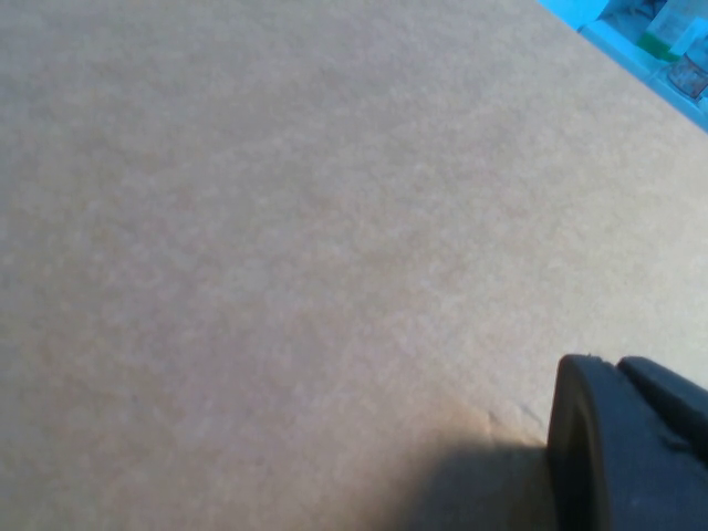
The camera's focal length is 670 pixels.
[request] I'd like the distance from the camera to the spot at column 663, row 410.
[reply] 9.8 centimeters
[request] Say whether the spot at column 508, row 320 is located less than 7.1 centimeters from the camera that shot this. Return a boolean.
[reply] false
[request] Find the distance between the spot at column 651, row 377 and the camera.
[reply] 10.4 centimeters
[request] Guess how far the spot at column 124, row 447 is from the lens.
[reply] 10.3 centimeters
[request] Give me the depth of the spot at column 289, row 354.
[reply] 12.2 centimeters
[request] camera to the spot at column 547, row 419 distance pls
[reply] 13.1 centimeters
[request] Estimate how far from the lens the spot at column 232, row 365 is.
[reply] 11.7 centimeters
[request] Distance between the spot at column 232, row 365 and the spot at column 124, row 447 please
[reply] 2.2 centimeters
